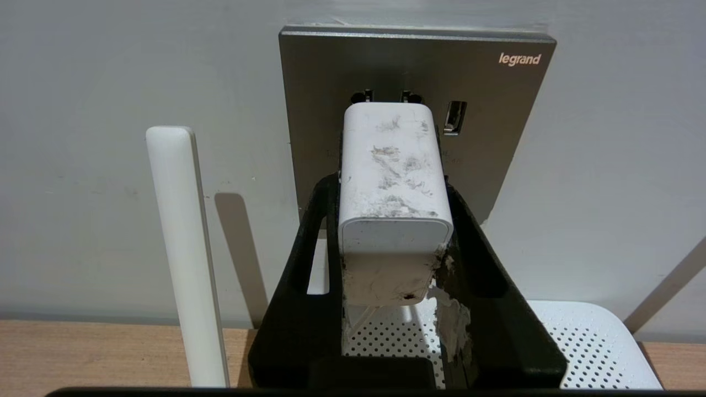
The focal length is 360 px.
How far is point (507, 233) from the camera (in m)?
0.180
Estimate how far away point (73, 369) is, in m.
0.212
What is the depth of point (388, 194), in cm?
9.4
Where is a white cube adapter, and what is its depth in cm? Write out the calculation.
Location: (395, 224)
Endpoints: (340, 203), (448, 205)
Apparent span = √((448 − 340)² + (205 − 203)²) = 108 px
Physical span ≈ 2.8 cm
Depth = focal length × physical span ÷ apparent span = 360 × 2.8 ÷ 108 = 9.3 cm
